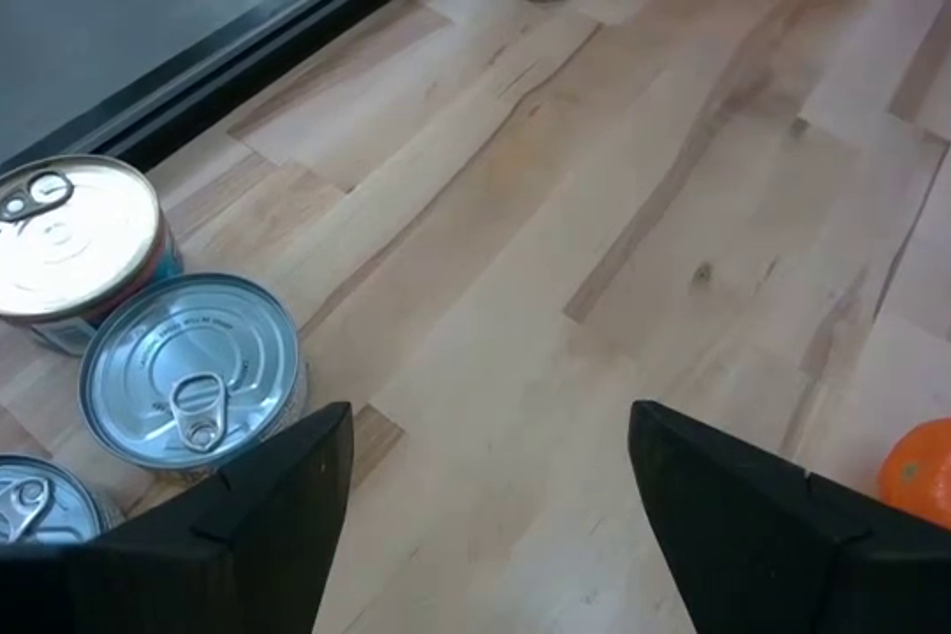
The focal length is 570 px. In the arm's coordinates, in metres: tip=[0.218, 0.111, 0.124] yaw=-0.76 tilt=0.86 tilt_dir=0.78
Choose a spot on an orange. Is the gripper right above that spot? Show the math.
Orange: at (941, 469)
Going straight down, the gripper lands at: (456, 537)
Error right in the image ≈ 0.179 m
Error up in the image ≈ 0.019 m
Image right, in the arm's axes = (cos(yaw), sin(yaw)) = (cos(-0.76), sin(-0.76)) = (0.725, -0.689)
Image up, in the arm's axes = (-sin(yaw), cos(yaw)) = (0.689, 0.725)
Move = error right × image right + error up × image up = 0.179 × (0.725, -0.689) + 0.019 × (0.689, 0.725) = (0.143, -0.110) m
Goal = tip + move = (0.218, 0.111) + (0.143, -0.110) = (0.361, 0.001) m
Length of the move = √(0.143² + (-0.110)²) = 0.180 m
Lined up (within 0.02 m)? 0.180 ≥ 0.02, so no
